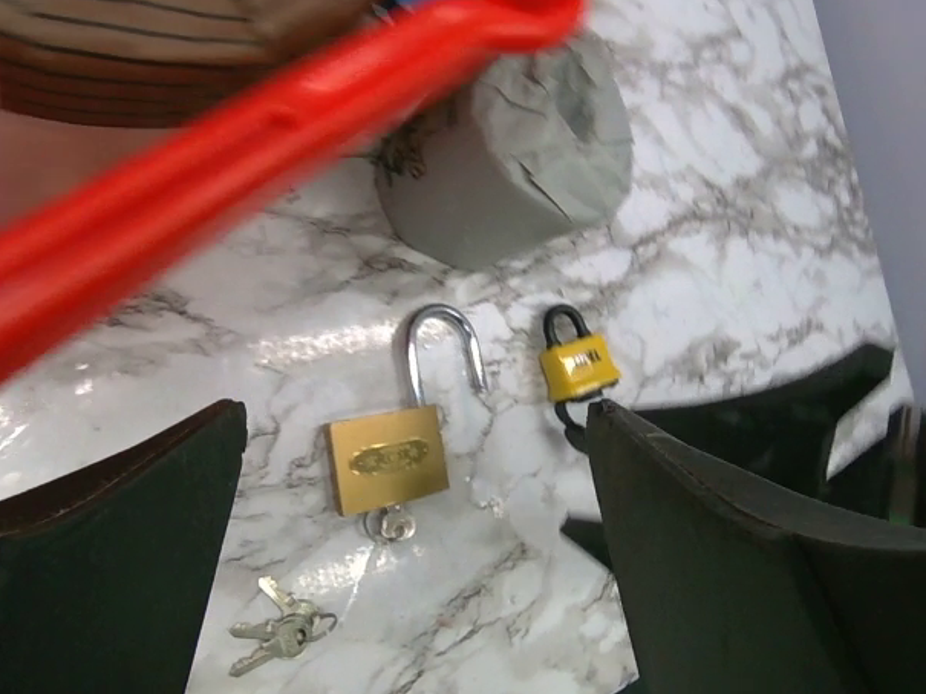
Q1. To push the key near (291, 635) off the farther of the photo's left and right edges, which side of it do I poke, right or left?
A1. left

Q2. Gripper's trailing side when heading for the key near (291, 635), camera view: left or right?
A2. right

